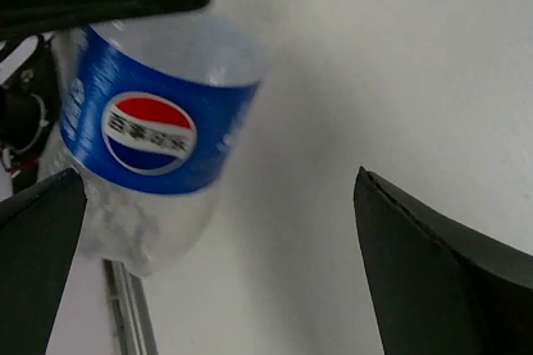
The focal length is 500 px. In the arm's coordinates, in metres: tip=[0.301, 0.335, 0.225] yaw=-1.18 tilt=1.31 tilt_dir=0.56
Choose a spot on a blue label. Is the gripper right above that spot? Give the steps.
Blue label: pixel (158, 130)
Spot straight below the gripper: (407, 253)
Gap right in the picture ≈ -0.008 m
Gap up in the picture ≈ 0.012 m
Picture right, in the arm's axes = (cos(yaw), sin(yaw)) = (cos(-1.18), sin(-1.18)) = (0.381, -0.925)
Picture up, in the arm's axes = (-sin(yaw), cos(yaw)) = (0.925, 0.381)
Move = gap right × picture right + gap up × picture up = -0.008 × (0.381, -0.925) + 0.012 × (0.925, 0.381) = (0.008, 0.012) m
Target = tip + move = (0.301, 0.335) + (0.008, 0.012) = (0.309, 0.347) m
Distance to move = √(0.008² + 0.012²) = 0.014 m
Lined up (within 0.02 m)? 0.014 < 0.02, so yes
